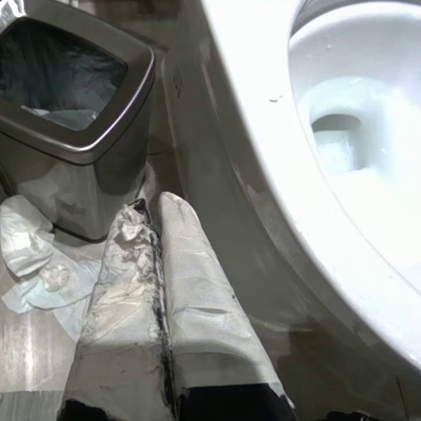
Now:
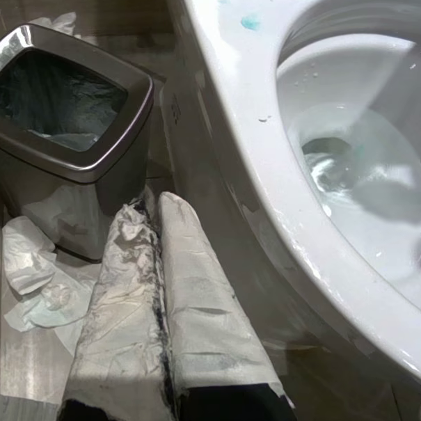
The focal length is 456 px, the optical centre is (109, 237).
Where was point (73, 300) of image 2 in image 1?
[72, 281]
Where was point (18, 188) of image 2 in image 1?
[13, 167]
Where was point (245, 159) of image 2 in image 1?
[253, 142]
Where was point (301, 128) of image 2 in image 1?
[312, 104]
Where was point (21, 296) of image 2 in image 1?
[18, 277]
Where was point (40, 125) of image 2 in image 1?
[35, 99]
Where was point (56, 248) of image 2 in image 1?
[53, 228]
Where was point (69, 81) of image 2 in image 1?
[65, 53]
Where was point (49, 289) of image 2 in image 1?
[47, 270]
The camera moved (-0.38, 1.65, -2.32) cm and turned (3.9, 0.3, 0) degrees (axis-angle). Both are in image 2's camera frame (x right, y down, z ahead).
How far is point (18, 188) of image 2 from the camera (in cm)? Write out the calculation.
Same point in image 1: (13, 167)
Lens distortion: small
With the camera's turn undone = (13, 167) rotated by (-3.9, -0.3, 0) degrees = (11, 198)
Disparity in y = 198 - 188 = 10 px
Pixels from centre = 198 - 237 = -39 px
Depth = (focal length · move down - pixels from centre · move ahead) / disparity = (456 · 1.65 - (-39) · (-2.32)) / 10 = (752.4 - 90.48) / 10 = 661.92 / 10 = 66.2 cm
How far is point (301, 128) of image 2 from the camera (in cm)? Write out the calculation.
Same point in image 1: (312, 104)
Lens distortion: small
With the camera's turn undone = (312, 104) rotated by (-3.9, -0.3, 0) degrees = (306, 137)
Disparity in y = 137 - 128 = 9 px, too small to triangulate
Depth by eye ≈ 57.5 cm
